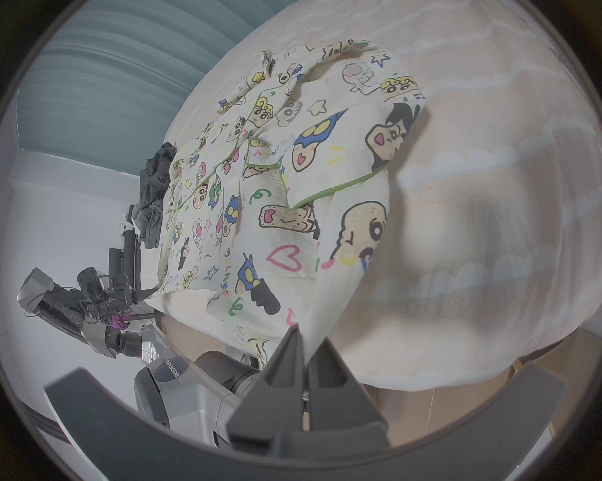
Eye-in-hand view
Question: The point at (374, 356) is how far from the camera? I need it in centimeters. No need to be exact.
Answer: ~10 centimeters

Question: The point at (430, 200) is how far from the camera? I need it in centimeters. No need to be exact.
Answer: ~9 centimeters

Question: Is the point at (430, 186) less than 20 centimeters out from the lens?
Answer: yes

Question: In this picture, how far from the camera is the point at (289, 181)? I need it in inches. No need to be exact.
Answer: ~5 inches

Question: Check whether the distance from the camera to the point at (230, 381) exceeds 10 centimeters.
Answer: yes

